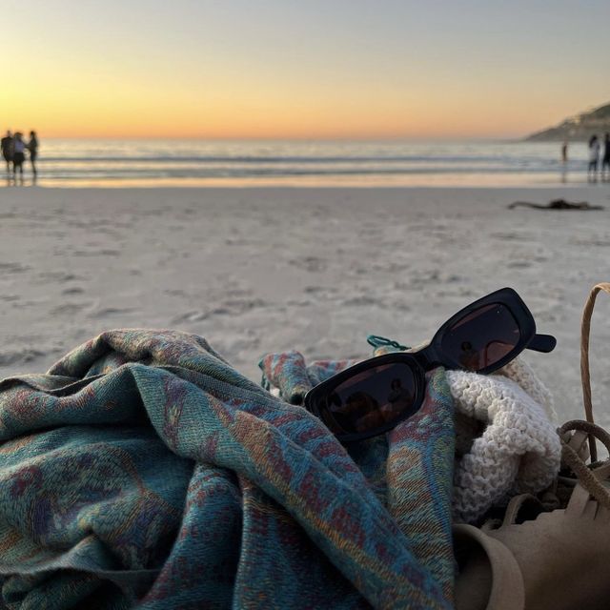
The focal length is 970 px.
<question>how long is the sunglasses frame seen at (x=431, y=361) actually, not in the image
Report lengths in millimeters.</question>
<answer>around 141 mm</answer>
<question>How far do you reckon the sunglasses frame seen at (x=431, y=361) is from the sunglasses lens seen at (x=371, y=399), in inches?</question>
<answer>around 1.9 in</answer>
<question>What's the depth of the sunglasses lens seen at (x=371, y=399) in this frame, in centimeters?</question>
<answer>around 54.6 cm</answer>
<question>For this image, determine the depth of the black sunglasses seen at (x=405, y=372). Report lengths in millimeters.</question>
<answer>around 554 mm</answer>
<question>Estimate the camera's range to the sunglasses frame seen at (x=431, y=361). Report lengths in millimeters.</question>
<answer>around 571 mm</answer>
